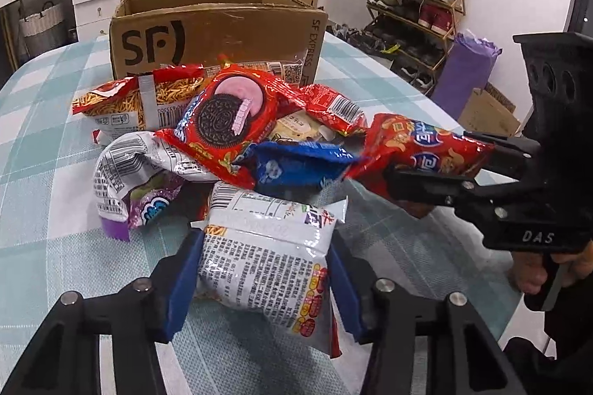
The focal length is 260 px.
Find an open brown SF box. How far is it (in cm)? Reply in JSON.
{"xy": [212, 32], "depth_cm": 19.4}
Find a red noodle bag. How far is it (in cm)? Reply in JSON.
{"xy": [136, 100], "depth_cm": 14.2}
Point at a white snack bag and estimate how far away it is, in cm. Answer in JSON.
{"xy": [267, 261], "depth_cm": 10.1}
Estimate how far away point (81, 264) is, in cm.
12.7
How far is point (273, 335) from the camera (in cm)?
11.9
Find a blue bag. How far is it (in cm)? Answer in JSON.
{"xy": [297, 164], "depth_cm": 14.6}
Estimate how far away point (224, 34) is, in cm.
19.8
